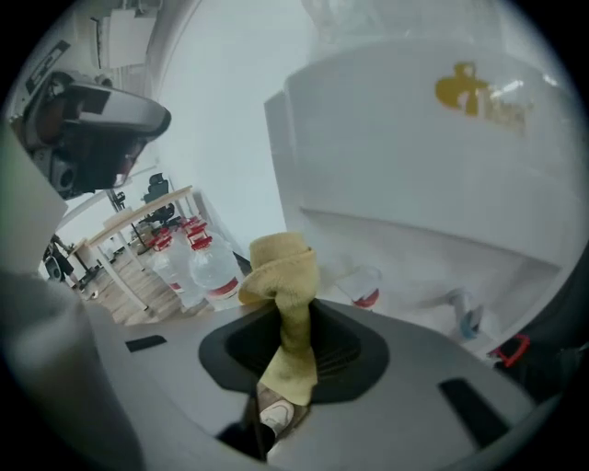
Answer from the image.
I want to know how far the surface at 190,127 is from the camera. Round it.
71 cm
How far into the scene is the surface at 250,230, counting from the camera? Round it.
79 cm
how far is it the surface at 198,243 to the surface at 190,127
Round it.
87 cm
